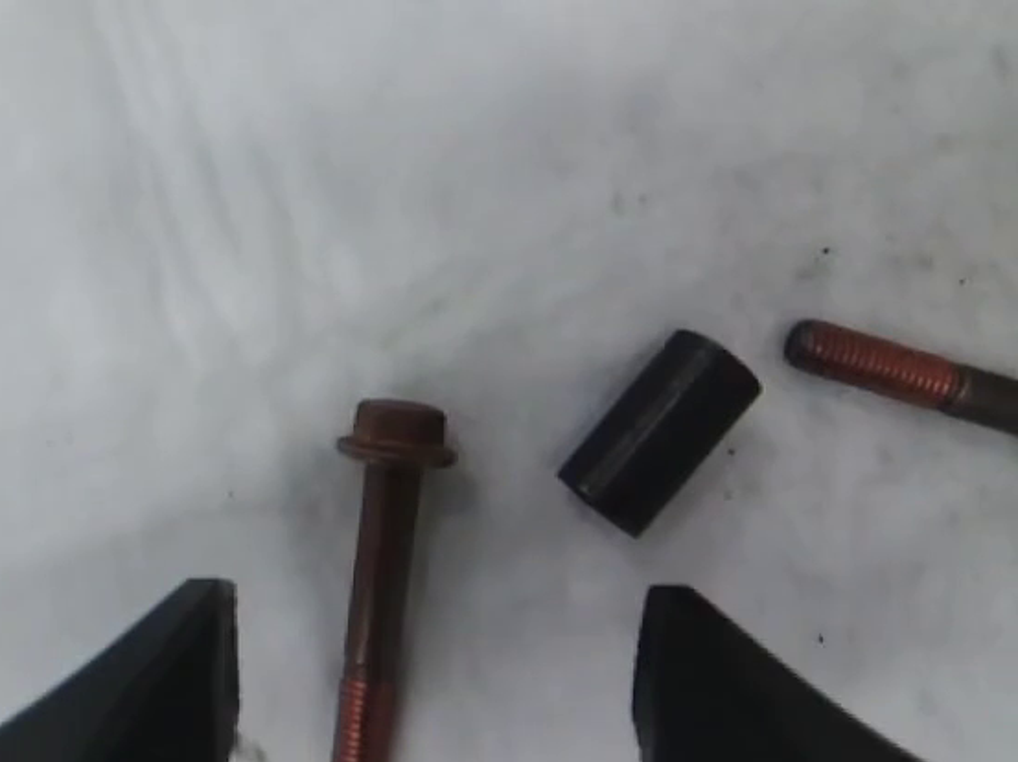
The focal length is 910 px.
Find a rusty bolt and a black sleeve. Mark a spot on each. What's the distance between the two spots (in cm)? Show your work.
Rusty bolt: at (385, 626), depth ≈ 15.8 cm
Black sleeve: at (659, 431), depth ≈ 15.4 cm
Gap across the image ≈ 5.8 cm
Depth gap = 15.8 − 15.4 = 0.4 cm
Total distance = √(gap across the image² + depth gap²) = √(5.8² + 0.4²) = 5.8 cm
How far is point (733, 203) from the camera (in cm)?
16.6
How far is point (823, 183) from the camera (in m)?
0.167
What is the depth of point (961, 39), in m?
0.167
